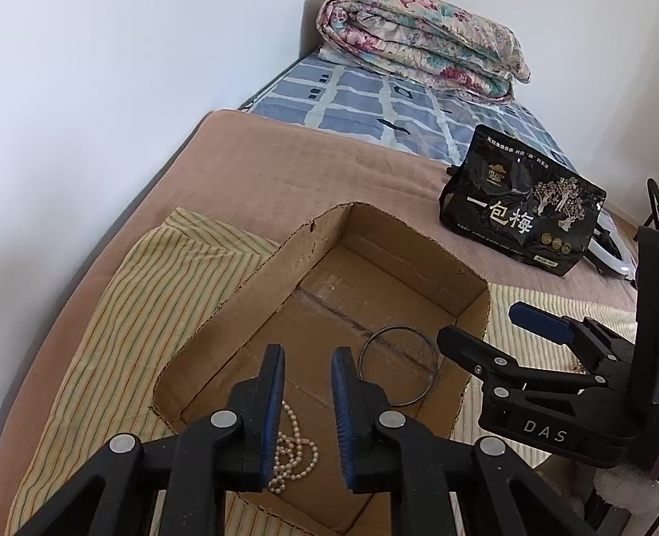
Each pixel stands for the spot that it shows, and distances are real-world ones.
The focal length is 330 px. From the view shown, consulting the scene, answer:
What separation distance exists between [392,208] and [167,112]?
1.106 feet

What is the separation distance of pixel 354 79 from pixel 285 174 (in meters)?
0.60

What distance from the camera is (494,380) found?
0.14m

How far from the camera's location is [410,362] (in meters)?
0.29

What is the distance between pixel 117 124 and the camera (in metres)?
0.28

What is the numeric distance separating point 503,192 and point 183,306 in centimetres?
40.5

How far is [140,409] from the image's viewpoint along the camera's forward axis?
213 mm

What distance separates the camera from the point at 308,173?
0.46 meters

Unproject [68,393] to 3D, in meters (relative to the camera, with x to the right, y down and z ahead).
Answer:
(-0.217, 0.106, 0.200)

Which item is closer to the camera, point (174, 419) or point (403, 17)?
point (174, 419)

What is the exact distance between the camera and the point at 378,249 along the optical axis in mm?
342

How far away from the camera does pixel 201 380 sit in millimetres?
223

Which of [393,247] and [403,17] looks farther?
[403,17]

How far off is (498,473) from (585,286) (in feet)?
1.79

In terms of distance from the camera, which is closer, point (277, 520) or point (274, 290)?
point (277, 520)

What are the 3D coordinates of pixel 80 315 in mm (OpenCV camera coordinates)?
(-233, 44, 245)

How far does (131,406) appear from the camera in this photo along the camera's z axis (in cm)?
21.2

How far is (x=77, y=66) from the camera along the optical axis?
0.625 ft

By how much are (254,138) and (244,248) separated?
237 mm

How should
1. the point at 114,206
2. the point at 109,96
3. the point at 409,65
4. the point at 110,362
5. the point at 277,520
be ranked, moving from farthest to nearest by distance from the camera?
the point at 409,65 > the point at 114,206 > the point at 109,96 > the point at 110,362 > the point at 277,520

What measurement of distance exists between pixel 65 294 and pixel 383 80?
3.284ft

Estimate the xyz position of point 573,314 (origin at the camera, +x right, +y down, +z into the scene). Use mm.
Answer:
(355, 64, 382)

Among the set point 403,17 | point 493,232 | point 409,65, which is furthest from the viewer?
point 409,65
